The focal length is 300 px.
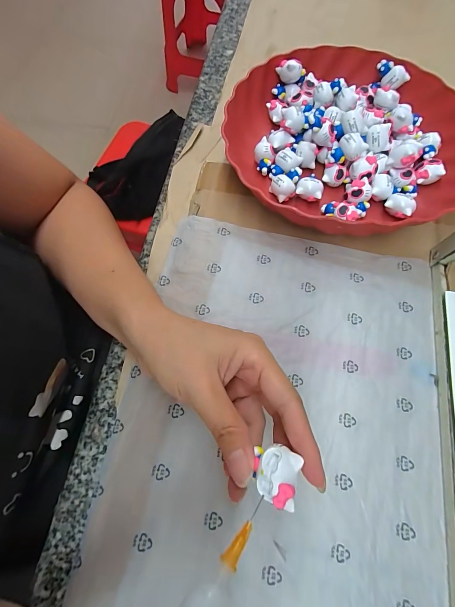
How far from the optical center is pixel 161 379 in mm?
179

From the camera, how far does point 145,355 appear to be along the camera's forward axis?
18.4cm

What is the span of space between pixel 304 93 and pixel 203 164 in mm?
133

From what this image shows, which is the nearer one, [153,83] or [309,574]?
[309,574]

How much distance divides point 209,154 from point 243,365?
9.60 inches

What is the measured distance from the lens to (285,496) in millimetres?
153

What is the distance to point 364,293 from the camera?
252mm

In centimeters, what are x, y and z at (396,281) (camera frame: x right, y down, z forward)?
(15.0, -2.1, 25.5)

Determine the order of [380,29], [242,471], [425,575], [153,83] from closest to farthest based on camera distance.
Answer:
1. [242,471]
2. [425,575]
3. [380,29]
4. [153,83]

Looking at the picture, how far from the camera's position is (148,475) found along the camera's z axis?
220mm

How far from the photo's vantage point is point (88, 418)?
0.798ft

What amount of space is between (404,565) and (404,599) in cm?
1.6

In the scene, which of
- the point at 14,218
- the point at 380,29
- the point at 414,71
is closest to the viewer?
the point at 14,218

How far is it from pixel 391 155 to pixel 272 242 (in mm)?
145

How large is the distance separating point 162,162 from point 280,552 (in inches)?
21.07

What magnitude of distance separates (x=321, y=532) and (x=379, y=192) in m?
0.273

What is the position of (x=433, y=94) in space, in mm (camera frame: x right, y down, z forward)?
(227, -230, 289)

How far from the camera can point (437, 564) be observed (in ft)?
0.670

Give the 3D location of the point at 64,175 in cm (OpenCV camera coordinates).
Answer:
(-15.5, -12.5, 27.7)

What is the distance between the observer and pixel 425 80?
0.285m

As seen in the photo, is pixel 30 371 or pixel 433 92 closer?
pixel 30 371

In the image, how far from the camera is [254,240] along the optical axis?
0.888 ft

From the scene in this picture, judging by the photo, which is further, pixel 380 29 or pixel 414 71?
pixel 380 29
